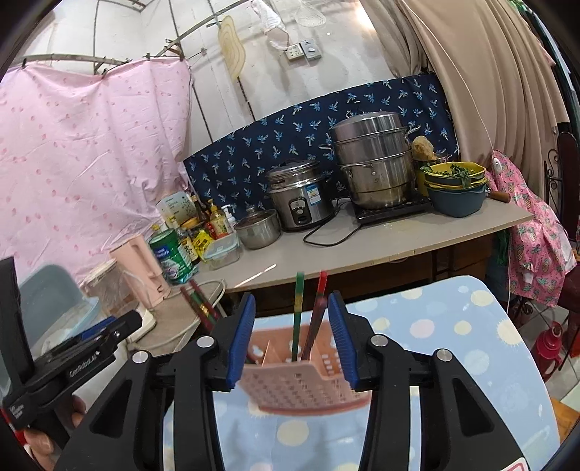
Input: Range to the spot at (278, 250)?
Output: 81.6 cm.
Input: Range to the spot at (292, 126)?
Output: 97.4 cm.
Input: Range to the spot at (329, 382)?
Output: 23.1 cm.
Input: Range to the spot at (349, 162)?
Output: 70.8 cm.
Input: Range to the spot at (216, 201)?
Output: 124.1 cm.
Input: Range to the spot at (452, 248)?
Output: 62.0 cm.
